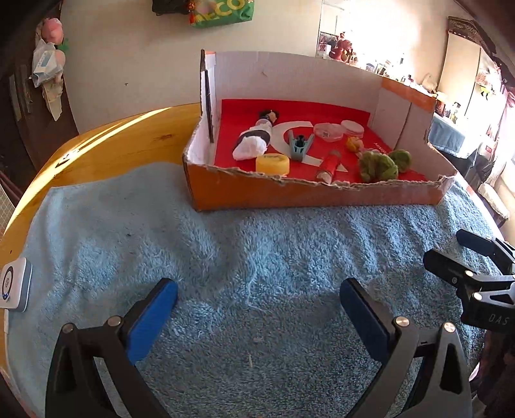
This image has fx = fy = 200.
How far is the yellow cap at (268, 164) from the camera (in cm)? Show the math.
Physical size ≈ 2.8 cm
Edges: (255, 164), (289, 164)
Size in the image = 289 - 255 = 34 px
Distance from the camera = focal length × physical size / size in the image = 200 × 2.8 / 34 = 16.5 cm
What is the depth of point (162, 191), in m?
0.15
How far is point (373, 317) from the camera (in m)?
0.07
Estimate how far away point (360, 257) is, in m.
0.13
